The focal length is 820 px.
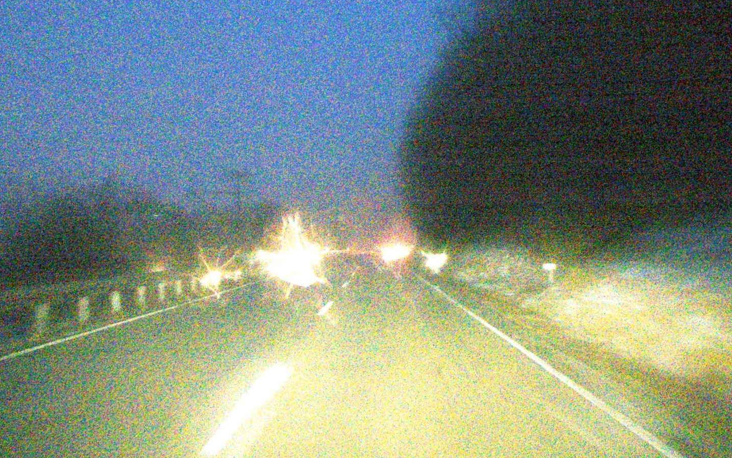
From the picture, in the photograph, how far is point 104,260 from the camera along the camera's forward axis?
5496 cm

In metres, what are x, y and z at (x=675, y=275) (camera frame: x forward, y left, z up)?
(12.65, -4.84, -0.69)

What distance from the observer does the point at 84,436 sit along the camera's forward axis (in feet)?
21.6

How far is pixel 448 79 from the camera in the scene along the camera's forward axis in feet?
152

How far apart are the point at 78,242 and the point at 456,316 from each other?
36.3 metres

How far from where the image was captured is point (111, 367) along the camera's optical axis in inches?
400

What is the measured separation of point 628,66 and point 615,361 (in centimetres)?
1175

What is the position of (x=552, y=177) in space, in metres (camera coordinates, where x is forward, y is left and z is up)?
(31.18, -7.14, 1.88)

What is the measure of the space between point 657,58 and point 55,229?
3891 centimetres

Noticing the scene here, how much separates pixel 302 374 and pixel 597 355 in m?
3.84

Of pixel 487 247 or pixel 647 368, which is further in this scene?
pixel 487 247

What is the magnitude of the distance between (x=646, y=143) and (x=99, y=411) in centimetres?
1608

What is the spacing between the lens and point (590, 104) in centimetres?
2789

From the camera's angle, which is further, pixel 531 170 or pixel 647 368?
pixel 531 170

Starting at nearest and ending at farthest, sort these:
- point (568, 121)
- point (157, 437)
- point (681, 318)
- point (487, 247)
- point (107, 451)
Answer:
point (107, 451) < point (157, 437) < point (681, 318) < point (568, 121) < point (487, 247)

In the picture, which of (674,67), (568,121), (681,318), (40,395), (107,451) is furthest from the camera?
(568,121)

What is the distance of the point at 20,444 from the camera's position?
6288 millimetres

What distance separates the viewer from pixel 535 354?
11.6 m

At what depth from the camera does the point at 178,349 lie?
1196 centimetres

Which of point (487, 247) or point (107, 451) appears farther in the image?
point (487, 247)

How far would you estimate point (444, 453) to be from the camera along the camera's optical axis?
20.5ft

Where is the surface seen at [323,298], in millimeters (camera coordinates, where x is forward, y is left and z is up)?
(23543, 1217, -1893)

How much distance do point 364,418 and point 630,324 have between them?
20.5 feet
